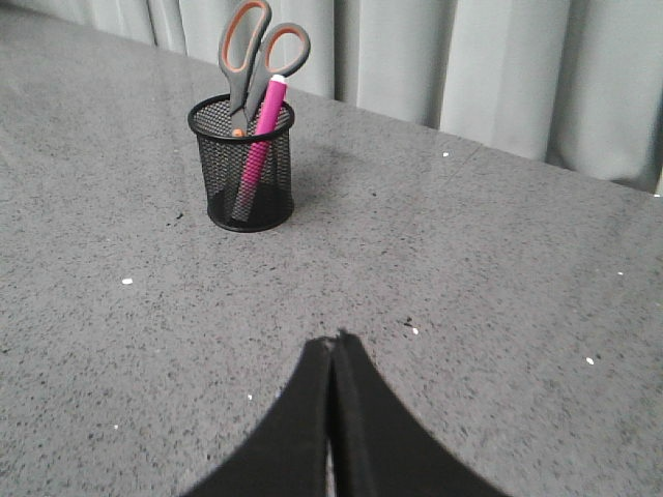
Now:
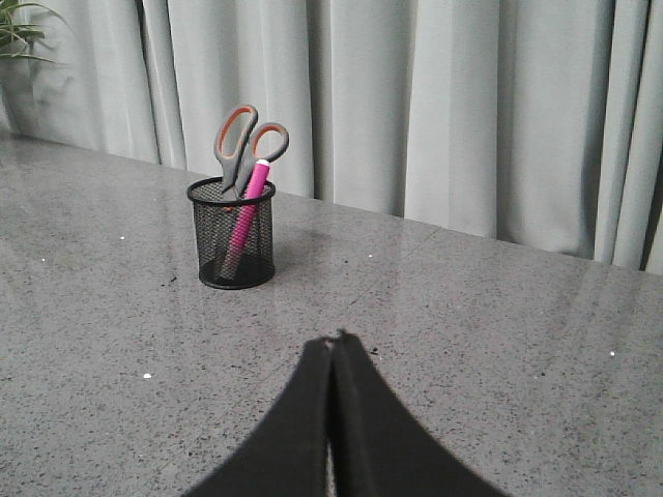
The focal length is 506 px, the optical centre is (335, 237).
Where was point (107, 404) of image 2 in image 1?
[114, 388]
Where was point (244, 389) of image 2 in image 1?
[265, 371]
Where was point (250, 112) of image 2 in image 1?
[261, 7]
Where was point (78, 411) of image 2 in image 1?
[83, 397]
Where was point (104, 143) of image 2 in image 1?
[90, 14]
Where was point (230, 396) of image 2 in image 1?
[249, 380]
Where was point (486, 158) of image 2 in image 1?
[546, 66]
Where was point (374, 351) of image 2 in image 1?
[408, 322]
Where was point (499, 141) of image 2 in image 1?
[565, 43]
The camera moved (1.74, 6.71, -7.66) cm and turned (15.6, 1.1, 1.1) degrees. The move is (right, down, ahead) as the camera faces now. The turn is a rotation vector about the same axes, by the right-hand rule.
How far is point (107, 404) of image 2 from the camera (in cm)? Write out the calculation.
Match in image 1: (114, 388)
Lens distortion: small
Corrected for the turn = (114, 388) rotated by (-15.6, -1.1, -1.1) degrees = (76, 564)
Disparity in y = 564 - 404 = 160 px
Pixels from centre = 564 - 237 = 327 px
Depth = (focal length · move down - pixels from centre · move ahead) / disparity = (506 · 6.71 - 327 · (-7.66)) / 160 = (3395.26 - (-2504.82)) / 160 = 5900.08 / 160 = 36.9 cm
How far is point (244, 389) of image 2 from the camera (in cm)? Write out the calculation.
Match in image 1: (265, 371)
Lens distortion: small
Corrected for the turn = (265, 371) rotated by (-15.6, -1.1, -1.1) degrees = (250, 537)
Disparity in y = 537 - 389 = 148 px
Pixels from centre = 537 - 237 = 300 px
Depth = (focal length · move down - pixels from centre · move ahead) / disparity = (506 · 6.71 - 300 · (-7.66)) / 148 = (3395.26 - (-2298)) / 148 = 5693.26 / 148 = 38.5 cm
